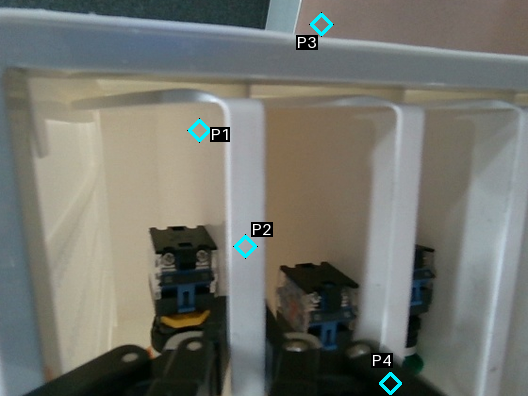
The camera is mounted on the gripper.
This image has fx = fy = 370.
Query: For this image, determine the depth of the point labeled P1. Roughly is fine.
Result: Approx. 21 cm
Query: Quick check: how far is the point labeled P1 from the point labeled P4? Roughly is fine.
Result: Approx. 16 cm
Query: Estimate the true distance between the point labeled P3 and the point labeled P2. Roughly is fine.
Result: Approx. 47 cm
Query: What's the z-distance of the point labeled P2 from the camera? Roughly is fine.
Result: Approx. 12 cm
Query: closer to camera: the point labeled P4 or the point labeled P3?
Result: The point labeled P4
